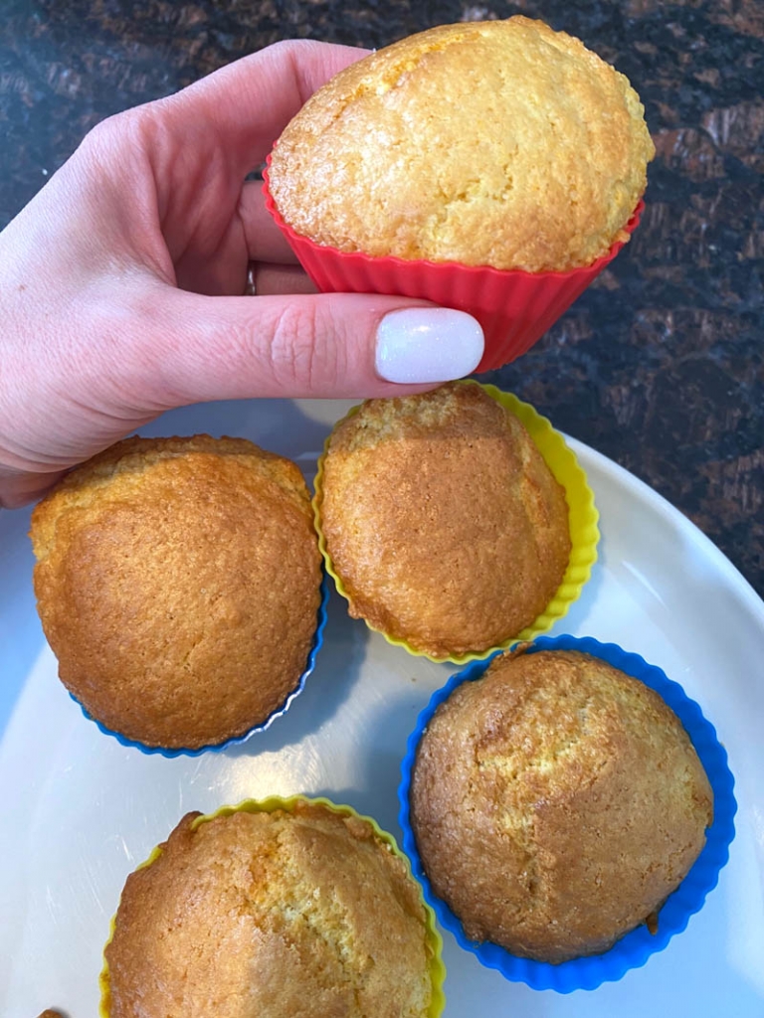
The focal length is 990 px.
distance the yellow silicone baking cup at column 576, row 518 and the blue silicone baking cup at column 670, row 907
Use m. They're about 0.09m apart.
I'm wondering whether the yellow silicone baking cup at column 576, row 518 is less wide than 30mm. no
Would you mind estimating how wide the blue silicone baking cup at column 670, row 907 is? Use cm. The blue silicone baking cup at column 670, row 907: about 7cm.
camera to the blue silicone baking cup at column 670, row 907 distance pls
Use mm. It's about 211mm away.
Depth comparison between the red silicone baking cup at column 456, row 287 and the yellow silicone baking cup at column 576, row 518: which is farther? The yellow silicone baking cup, it's more distant.
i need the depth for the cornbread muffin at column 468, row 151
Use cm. 17cm from the camera.
